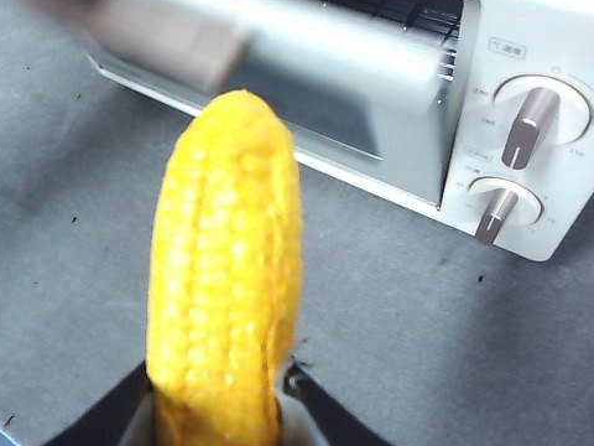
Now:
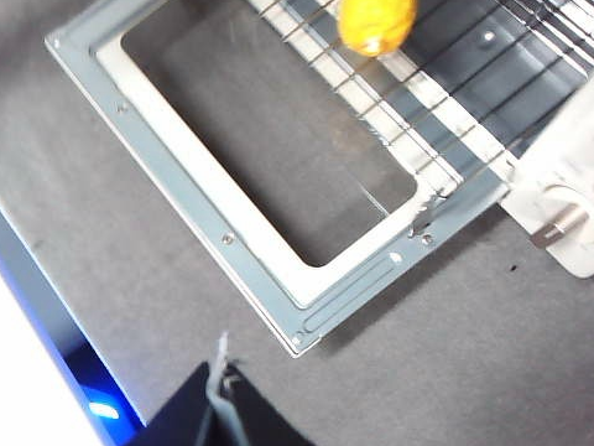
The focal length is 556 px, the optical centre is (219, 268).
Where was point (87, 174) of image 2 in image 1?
[43, 334]
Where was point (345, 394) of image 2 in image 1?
out of view
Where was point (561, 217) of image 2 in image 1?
[493, 205]
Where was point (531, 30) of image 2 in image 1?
hidden
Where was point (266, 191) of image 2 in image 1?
hidden
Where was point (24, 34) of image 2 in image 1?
out of view
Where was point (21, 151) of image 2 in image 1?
out of view
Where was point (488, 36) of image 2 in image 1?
hidden
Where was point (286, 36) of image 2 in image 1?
hidden
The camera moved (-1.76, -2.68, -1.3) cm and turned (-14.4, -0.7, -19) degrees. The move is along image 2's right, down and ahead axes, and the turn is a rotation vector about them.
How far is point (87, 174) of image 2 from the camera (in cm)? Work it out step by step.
In image 1: (43, 334)
Lens distortion: small
With the camera's turn undone = (43, 334) rotated by (14.4, 0.7, 19) degrees = (59, 135)
Parallax in y = 135 − 174 = -39 px
Pixels from centre = 135 − 268 = -133 px
Depth = (focal length × move down − pixels from centre × move ahead) ÷ parallax = (556 × (-2.68) − (-133) × (-1.3)) ÷ (-39) = (-1490.08 − 172.9) ÷ (-39) = -1662.98 ÷ (-39) = 42.6 cm
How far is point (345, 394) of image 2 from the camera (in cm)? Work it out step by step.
In image 1: out of view, so can't triangulate
Depth ≈ 36.4 cm
